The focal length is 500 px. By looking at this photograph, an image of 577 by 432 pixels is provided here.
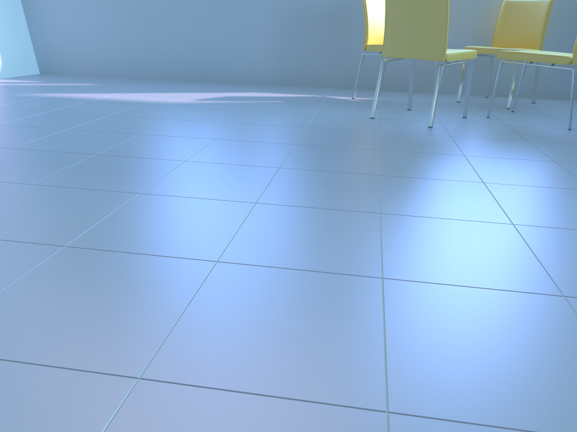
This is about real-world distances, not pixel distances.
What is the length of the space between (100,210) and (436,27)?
1930 mm

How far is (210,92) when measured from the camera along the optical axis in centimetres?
365

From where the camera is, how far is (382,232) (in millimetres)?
1259

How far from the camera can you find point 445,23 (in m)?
2.47

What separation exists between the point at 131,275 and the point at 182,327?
0.23m

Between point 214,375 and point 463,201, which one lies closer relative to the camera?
point 214,375

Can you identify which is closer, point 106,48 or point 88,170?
point 88,170

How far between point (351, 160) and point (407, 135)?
60 centimetres

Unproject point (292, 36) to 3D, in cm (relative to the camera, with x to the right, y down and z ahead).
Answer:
(3, -145, 403)

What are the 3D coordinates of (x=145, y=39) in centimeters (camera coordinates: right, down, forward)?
(-121, -150, 422)

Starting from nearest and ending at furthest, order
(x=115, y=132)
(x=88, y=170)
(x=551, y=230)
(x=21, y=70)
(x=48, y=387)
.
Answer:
(x=48, y=387), (x=551, y=230), (x=88, y=170), (x=115, y=132), (x=21, y=70)

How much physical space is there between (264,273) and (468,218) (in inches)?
25.6

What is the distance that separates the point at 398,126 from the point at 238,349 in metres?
2.06

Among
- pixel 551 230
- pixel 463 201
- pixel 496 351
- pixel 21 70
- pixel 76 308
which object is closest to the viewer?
pixel 496 351

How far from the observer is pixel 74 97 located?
3237mm

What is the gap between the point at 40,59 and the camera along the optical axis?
4427 millimetres

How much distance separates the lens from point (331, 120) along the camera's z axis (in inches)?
107

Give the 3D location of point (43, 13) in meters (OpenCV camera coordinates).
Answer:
(-2.10, -1.74, 4.28)

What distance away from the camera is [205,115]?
276cm

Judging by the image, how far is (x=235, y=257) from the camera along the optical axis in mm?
1097

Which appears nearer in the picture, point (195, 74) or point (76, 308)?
point (76, 308)

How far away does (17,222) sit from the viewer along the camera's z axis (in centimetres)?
125

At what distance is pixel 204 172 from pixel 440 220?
2.61ft
